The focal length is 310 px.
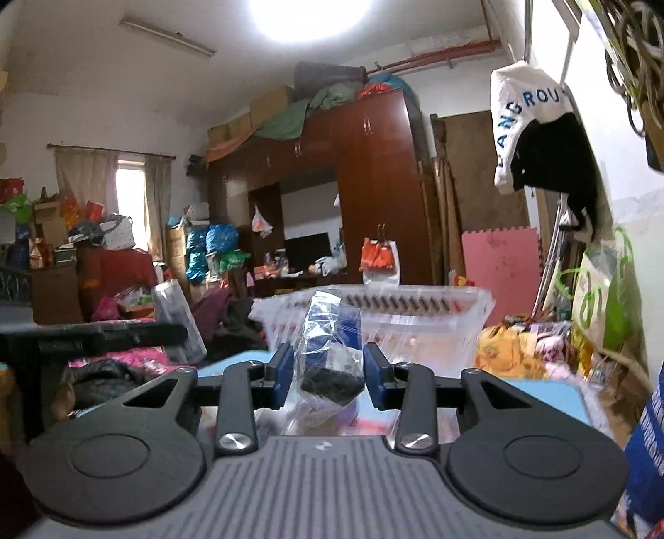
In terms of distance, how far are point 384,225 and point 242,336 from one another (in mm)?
1779

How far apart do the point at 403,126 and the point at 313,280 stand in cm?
169.8

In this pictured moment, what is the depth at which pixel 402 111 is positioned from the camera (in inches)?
92.45

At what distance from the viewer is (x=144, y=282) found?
2880 millimetres

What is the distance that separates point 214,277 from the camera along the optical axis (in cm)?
321.7

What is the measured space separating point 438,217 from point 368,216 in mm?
623

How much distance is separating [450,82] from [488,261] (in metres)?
1.858

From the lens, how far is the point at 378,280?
2.610 m

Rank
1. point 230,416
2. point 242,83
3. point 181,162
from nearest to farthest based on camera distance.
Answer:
point 230,416 → point 242,83 → point 181,162

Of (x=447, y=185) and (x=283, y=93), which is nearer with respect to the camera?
(x=447, y=185)

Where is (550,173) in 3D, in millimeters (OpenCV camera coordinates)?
(879, -414, 952)

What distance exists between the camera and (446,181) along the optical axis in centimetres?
263.0

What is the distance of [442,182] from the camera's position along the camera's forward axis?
263.1cm

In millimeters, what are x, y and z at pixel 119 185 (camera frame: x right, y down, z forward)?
(-2595, -1137, 3083)

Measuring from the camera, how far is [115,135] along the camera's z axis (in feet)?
9.534

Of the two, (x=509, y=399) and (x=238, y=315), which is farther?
(x=238, y=315)

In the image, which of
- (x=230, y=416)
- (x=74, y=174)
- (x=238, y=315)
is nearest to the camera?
(x=230, y=416)

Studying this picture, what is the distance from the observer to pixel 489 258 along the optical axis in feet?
8.205

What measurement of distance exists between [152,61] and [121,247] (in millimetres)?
2062

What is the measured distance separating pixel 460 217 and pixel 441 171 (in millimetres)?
460

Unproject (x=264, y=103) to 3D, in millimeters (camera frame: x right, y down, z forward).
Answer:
(-739, -2008, 3118)

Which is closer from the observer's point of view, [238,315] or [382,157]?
[238,315]

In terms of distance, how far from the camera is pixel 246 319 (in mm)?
1286
